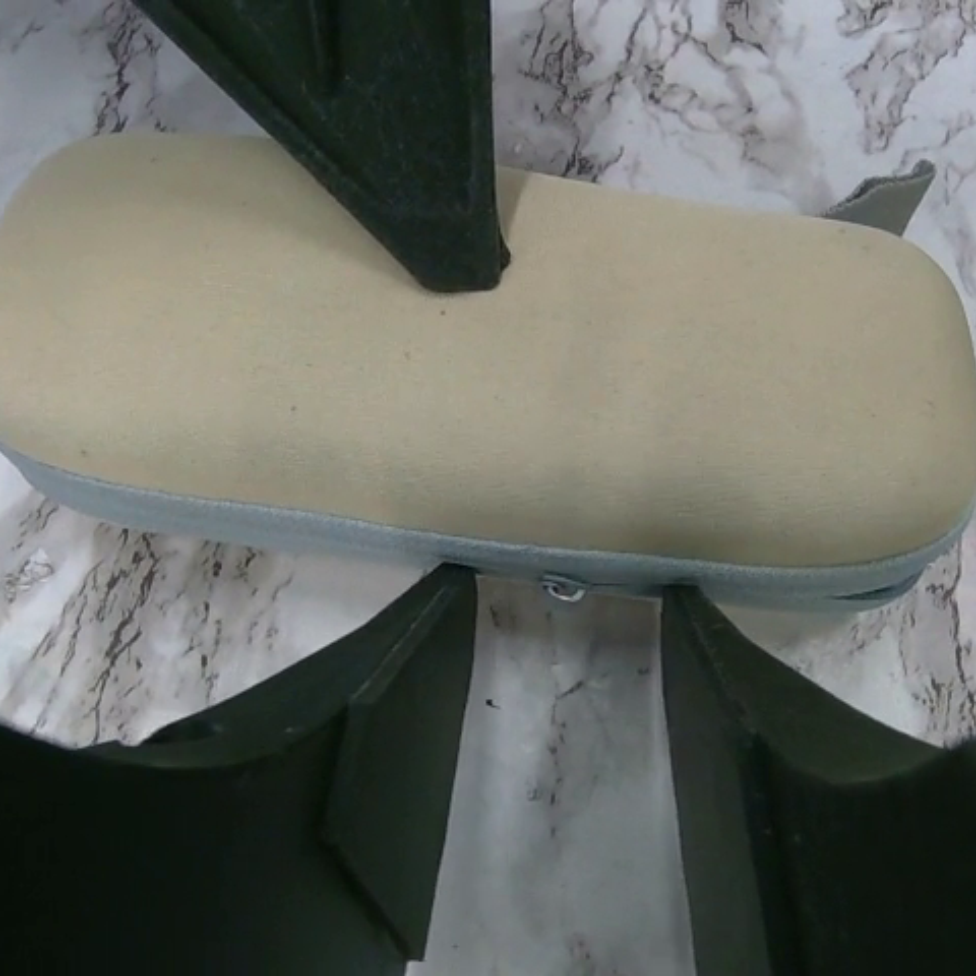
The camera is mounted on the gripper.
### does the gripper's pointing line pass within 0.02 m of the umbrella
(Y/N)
N

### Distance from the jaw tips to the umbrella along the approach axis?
Close to 0.011 m.

